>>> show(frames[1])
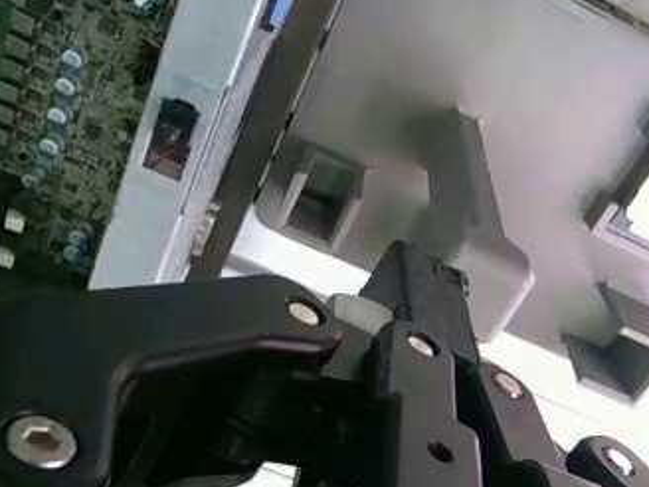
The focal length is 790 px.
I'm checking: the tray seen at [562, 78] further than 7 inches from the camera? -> Yes.
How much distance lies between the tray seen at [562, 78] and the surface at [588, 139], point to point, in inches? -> 1.2
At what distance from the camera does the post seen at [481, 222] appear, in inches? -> 9.7
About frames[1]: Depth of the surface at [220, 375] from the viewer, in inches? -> 3.9
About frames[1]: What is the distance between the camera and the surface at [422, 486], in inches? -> 3.2
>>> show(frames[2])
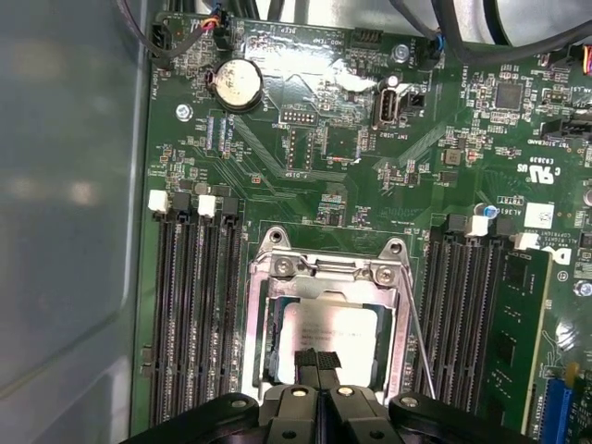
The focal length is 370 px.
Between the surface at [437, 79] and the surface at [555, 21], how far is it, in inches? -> 2.8
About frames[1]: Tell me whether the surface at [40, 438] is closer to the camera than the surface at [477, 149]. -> Yes.
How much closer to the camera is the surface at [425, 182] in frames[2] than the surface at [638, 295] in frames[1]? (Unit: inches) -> 8.3
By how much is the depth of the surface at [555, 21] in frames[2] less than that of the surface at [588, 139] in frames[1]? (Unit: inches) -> 6.8
